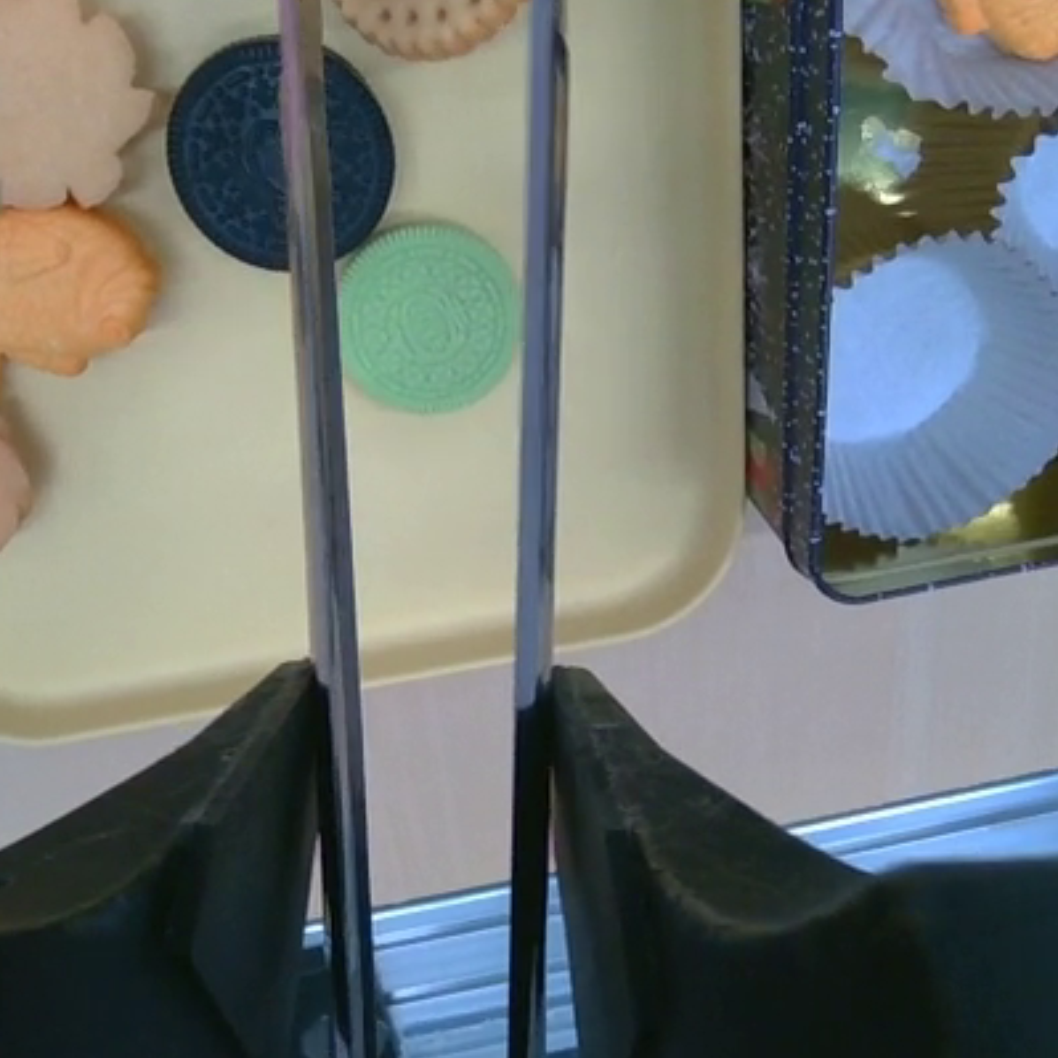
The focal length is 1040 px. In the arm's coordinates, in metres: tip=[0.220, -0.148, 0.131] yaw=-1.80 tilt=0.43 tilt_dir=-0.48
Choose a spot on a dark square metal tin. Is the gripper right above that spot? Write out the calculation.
Dark square metal tin: pixel (788, 263)
Going straight down, the gripper lands at: (397, 419)
Gap right in the picture: about 0.076 m
Gap up in the picture: about 0.042 m
Picture right, in the arm's axes = (cos(yaw), sin(yaw)) = (cos(-1.80), sin(-1.80)) = (-0.227, -0.974)
Picture up, in the arm's axes = (-sin(yaw), cos(yaw)) = (0.974, -0.227)
Move = gap right * picture right + gap up * picture up = 0.076 * (-0.227, -0.974) + 0.042 * (0.974, -0.227) = (0.024, -0.084) m
Goal = tip + move = (0.220, -0.148) + (0.024, -0.084) = (0.244, -0.232) m
Distance to move = sqrt(0.024^2 + (-0.084)^2) = 0.087 m
Lined up (within 0.02 m)? 0.087 >= 0.02, so no
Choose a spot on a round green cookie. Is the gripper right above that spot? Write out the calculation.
Round green cookie: pixel (428, 316)
Going straight down, the gripper lands at: (397, 419)
Gap right in the picture: about 0.007 m
Gap up in the picture: about 0.026 m
Picture right, in the arm's axes = (cos(yaw), sin(yaw)) = (cos(-1.80), sin(-1.80)) = (-0.227, -0.974)
Picture up, in the arm's axes = (-sin(yaw), cos(yaw)) = (0.974, -0.227)
Move = gap right * picture right + gap up * picture up = 0.007 * (-0.227, -0.974) + 0.026 * (0.974, -0.227) = (0.024, -0.013) m
Goal = tip + move = (0.220, -0.148) + (0.024, -0.013) = (0.244, -0.161) m
Distance to move = sqrt(0.024^2 + (-0.013)^2) = 0.027 m
Lined up (within 0.02 m)? 0.027 >= 0.02, so no
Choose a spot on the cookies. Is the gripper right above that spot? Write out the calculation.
Cookies: pixel (19, 290)
Going straight down, the gripper lands at: (397, 419)
Gap right in the picture: about -0.078 m
Gap up in the picture: about 0.037 m
Picture right, in the arm's axes = (cos(yaw), sin(yaw)) = (cos(-1.80), sin(-1.80)) = (-0.227, -0.974)
Picture up, in the arm's axes = (-sin(yaw), cos(yaw)) = (0.974, -0.227)
Move = gap right * picture right + gap up * picture up = -0.078 * (-0.227, -0.974) + 0.037 * (0.974, -0.227) = (0.054, 0.068) m
Goal = tip + move = (0.220, -0.148) + (0.054, 0.068) = (0.274, -0.080) m
Distance to move = sqrt(0.054^2 + 0.068^2) = 0.087 m
Lined up (within 0.02 m)? 0.087 >= 0.02, so no
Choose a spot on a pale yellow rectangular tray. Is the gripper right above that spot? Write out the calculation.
Pale yellow rectangular tray: pixel (149, 608)
Going straight down, the gripper lands at: (397, 419)
Gap right in the picture: about -0.067 m
Gap up in the picture: about -0.050 m
Picture right, in the arm's axes = (cos(yaw), sin(yaw)) = (cos(-1.80), sin(-1.80)) = (-0.227, -0.974)
Picture up, in the arm's axes = (-sin(yaw), cos(yaw)) = (0.974, -0.227)
Move = gap right * picture right + gap up * picture up = -0.067 * (-0.227, -0.974) + (-0.050) * (0.974, -0.227) = (-0.033, 0.077) m
Goal = tip + move = (0.220, -0.148) + (-0.033, 0.077) = (0.187, -0.071) m
Distance to move = sqrt((-0.033)^2 + 0.077^2) = 0.084 m
Lined up (within 0.02 m)? 0.084 >= 0.02, so no
